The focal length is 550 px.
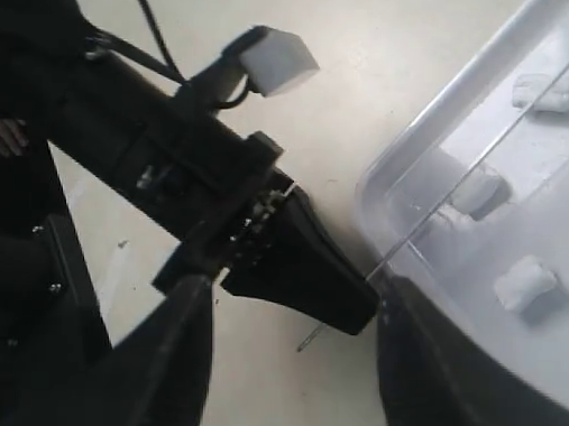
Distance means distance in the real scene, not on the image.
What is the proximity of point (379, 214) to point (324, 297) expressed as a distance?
0.098 meters

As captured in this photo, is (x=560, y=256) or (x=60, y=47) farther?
(x=560, y=256)

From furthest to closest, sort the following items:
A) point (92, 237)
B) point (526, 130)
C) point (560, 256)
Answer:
point (92, 237) → point (526, 130) → point (560, 256)

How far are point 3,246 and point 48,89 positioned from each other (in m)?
0.296

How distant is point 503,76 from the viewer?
30.3 centimetres

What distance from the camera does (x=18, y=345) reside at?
0.516 m

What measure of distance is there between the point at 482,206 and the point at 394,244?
54 mm

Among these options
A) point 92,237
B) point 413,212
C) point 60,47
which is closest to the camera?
point 60,47

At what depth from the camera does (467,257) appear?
0.293 metres

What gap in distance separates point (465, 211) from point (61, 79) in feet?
0.691

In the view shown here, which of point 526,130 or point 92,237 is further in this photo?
point 92,237

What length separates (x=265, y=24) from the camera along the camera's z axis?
44.4 cm

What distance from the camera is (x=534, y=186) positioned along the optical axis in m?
0.279

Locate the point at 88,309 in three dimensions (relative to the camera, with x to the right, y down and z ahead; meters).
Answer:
(-0.164, 0.081, 0.479)

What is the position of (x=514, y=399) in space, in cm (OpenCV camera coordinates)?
(3.0, 2.4, 7.5)

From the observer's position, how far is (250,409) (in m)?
0.362

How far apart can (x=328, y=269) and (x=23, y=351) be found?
375 millimetres

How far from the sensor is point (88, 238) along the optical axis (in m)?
0.526

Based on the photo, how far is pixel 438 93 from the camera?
327 millimetres

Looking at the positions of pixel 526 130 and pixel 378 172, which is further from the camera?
pixel 378 172

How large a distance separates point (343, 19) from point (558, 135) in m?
0.179

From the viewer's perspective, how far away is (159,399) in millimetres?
81

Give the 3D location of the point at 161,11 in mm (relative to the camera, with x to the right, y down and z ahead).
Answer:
(-125, -204, 553)
